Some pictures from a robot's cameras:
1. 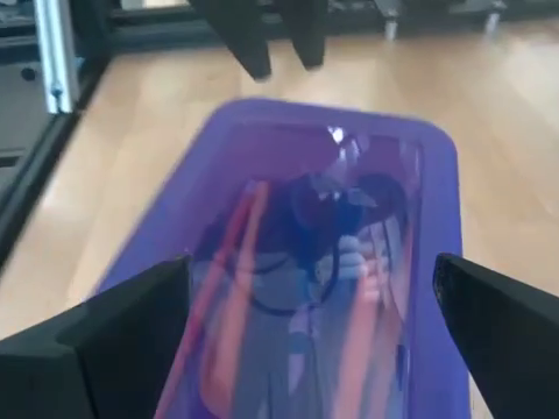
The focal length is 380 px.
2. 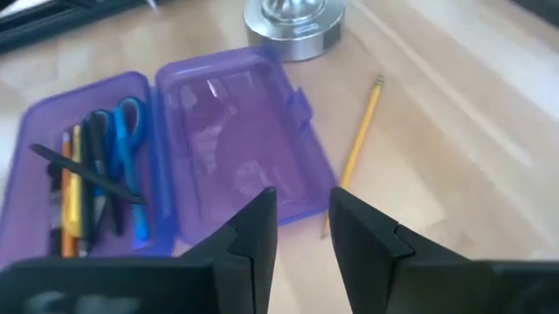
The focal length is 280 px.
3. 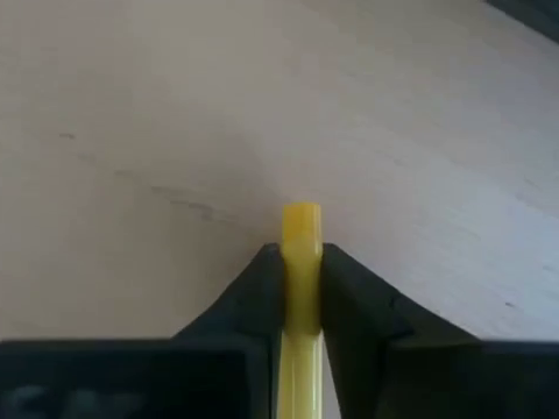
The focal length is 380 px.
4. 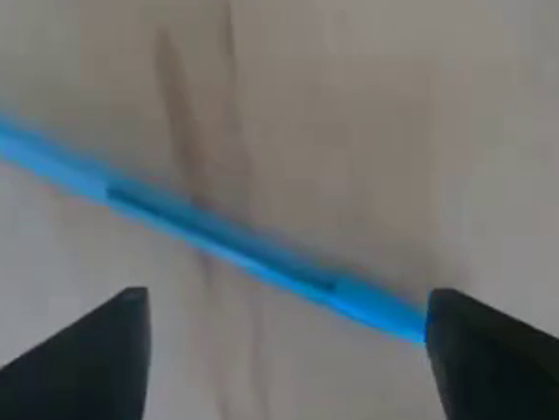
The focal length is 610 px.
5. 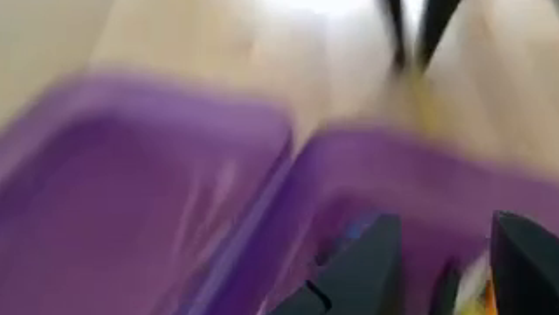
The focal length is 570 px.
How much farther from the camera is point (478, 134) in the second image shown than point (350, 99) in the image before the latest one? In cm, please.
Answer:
10.7
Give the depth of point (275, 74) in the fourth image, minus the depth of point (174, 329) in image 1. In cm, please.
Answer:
5.6
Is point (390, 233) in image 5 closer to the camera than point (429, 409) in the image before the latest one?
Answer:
yes
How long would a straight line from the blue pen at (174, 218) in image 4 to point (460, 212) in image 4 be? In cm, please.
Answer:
7.4
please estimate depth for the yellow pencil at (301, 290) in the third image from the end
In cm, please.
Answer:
9.1
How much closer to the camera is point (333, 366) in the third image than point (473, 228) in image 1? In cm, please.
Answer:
12.7
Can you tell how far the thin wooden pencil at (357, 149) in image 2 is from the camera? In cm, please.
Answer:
26.2
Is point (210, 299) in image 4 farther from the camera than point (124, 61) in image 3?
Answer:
yes
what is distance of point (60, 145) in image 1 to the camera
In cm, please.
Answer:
30.4
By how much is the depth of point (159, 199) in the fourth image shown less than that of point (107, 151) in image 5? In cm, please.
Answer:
16.3
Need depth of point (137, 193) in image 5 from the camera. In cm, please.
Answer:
29.6
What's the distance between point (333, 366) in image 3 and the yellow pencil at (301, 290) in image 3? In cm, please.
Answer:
1.9
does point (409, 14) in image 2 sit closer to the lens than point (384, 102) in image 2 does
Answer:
no
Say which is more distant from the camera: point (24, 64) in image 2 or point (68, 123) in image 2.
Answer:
point (24, 64) in image 2
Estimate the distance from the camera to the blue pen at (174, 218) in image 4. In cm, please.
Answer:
15.2
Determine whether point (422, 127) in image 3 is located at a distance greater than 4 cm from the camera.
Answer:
yes
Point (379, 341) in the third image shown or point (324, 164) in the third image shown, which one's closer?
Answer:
point (379, 341) in the third image shown
